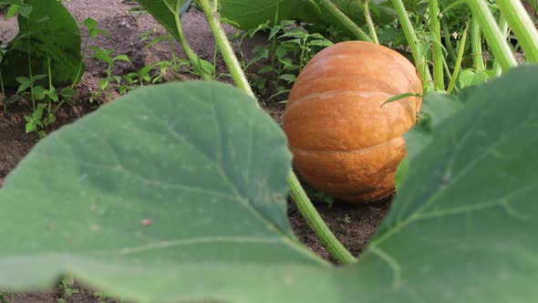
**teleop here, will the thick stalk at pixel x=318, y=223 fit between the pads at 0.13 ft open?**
Yes.

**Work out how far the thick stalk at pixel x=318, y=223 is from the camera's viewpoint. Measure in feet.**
4.1

